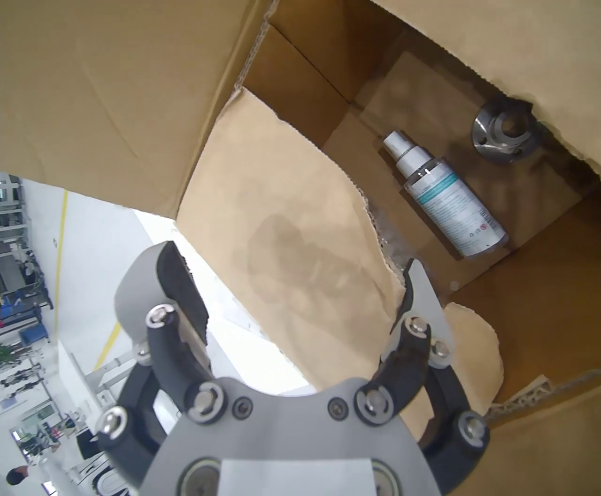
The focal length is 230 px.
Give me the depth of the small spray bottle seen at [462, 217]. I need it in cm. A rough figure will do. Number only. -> 19
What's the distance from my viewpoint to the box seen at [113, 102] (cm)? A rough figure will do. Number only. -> 12
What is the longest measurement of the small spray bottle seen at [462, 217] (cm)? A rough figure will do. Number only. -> 14
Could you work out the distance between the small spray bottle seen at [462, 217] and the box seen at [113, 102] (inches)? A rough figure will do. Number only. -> 10
